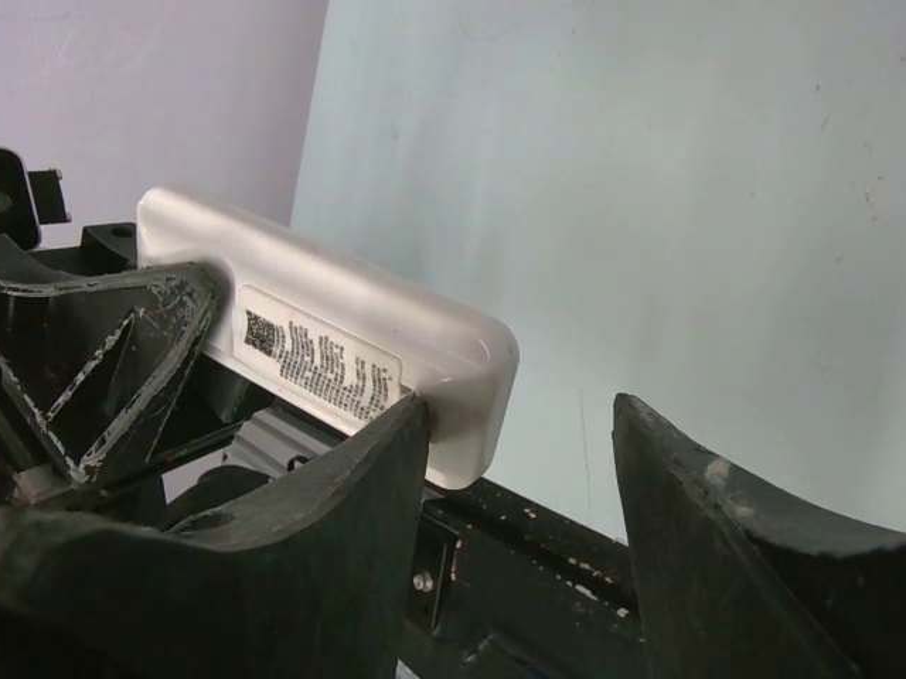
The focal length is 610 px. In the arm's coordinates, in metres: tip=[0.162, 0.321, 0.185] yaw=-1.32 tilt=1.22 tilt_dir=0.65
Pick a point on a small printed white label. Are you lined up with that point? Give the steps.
Small printed white label: at (313, 360)
Going straight down, the gripper lands at: (518, 411)
Offset right in the picture: about -0.046 m
Offset up in the picture: about 0.014 m
Picture right, in the arm's axes = (cos(yaw), sin(yaw)) = (cos(-1.32), sin(-1.32)) = (0.248, -0.969)
Picture up, in the arm's axes = (-sin(yaw), cos(yaw)) = (0.969, 0.248)
Move = offset right * picture right + offset up * picture up = -0.046 * (0.248, -0.969) + 0.014 * (0.969, 0.248) = (0.002, 0.048) m
Goal = tip + move = (0.162, 0.321) + (0.002, 0.048) = (0.164, 0.369) m
Distance to move = sqrt(0.002^2 + 0.048^2) = 0.048 m
Lined up (within 0.02 m)? 0.048 >= 0.02, so no
